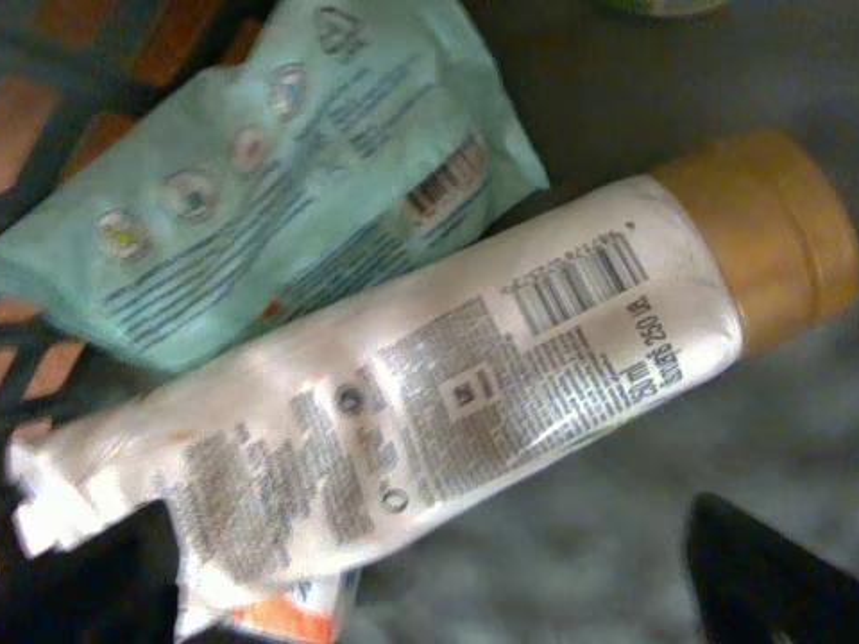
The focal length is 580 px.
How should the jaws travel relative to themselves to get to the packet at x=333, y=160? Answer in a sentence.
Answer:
Shift 2.4 centimetres left, 4.6 centimetres up and 7.4 centimetres forward.
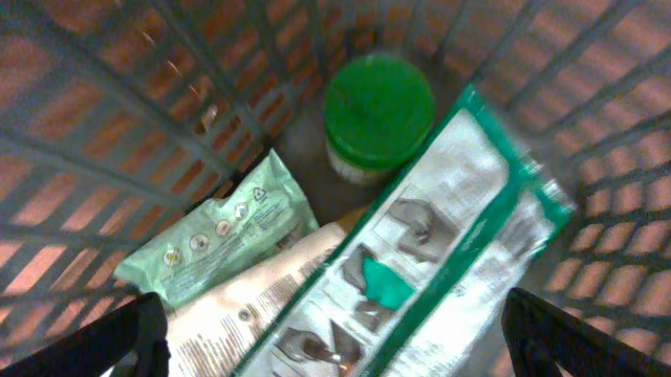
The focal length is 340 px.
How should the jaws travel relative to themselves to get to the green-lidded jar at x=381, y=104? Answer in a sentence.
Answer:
Shift 2.8 centimetres right, 2.7 centimetres up and 14.1 centimetres forward.
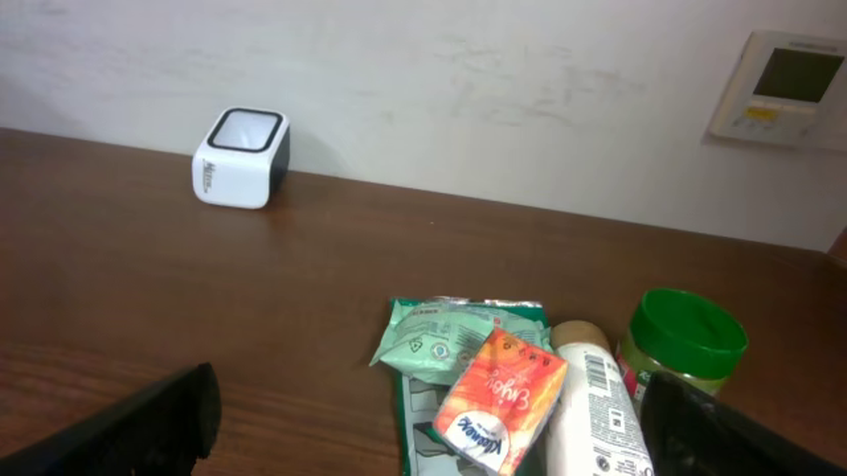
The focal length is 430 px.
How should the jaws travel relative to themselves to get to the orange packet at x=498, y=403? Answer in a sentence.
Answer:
Shift 4.4 centimetres right, 11.9 centimetres down and 11.3 centimetres forward.
